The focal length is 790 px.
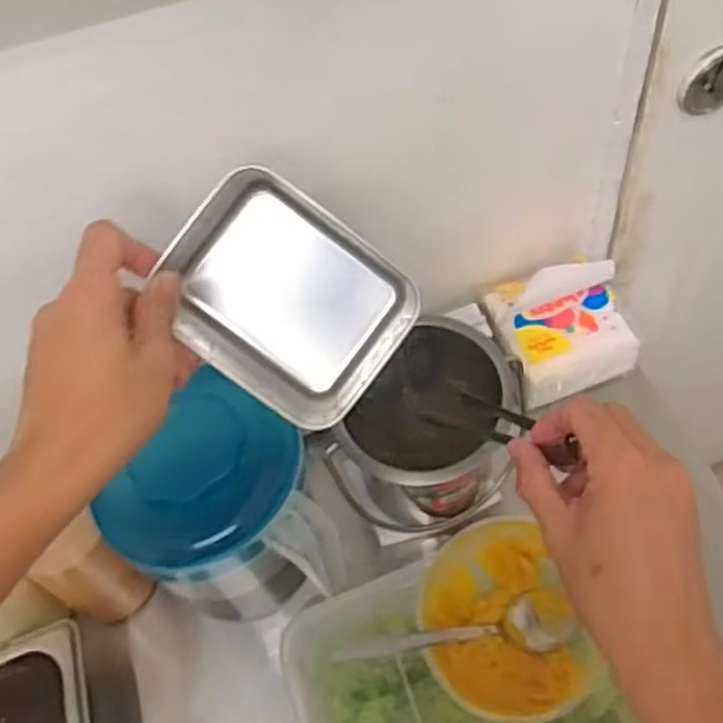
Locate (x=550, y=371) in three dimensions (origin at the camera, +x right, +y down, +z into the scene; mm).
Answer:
(157, 6, 657)

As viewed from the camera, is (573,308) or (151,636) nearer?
(573,308)

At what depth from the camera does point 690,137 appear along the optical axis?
4.314ft

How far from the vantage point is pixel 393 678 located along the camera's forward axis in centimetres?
54.9

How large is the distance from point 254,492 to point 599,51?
0.389 meters

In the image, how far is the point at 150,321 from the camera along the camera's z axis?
0.411 metres

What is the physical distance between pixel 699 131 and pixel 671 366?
43.6cm

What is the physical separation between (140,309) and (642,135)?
1.434 feet

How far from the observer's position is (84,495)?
0.371m

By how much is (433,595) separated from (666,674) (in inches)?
7.86

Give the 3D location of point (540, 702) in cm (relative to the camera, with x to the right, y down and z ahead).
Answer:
(10.8, 19.8, 50.6)

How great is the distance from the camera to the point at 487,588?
1.790ft

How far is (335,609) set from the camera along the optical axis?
22.49 inches

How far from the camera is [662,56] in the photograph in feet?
1.840

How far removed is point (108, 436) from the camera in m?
0.382

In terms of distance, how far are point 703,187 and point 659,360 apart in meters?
0.334

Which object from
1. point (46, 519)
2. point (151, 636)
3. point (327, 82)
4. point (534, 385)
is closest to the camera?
point (46, 519)

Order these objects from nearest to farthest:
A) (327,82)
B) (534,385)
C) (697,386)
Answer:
(327,82) → (534,385) → (697,386)

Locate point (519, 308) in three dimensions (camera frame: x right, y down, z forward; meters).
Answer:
(0.134, -0.047, 0.664)

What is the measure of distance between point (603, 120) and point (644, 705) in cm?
42.0

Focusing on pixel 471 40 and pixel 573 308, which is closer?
pixel 471 40

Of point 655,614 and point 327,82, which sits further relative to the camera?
point 327,82

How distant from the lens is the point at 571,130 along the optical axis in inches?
23.59
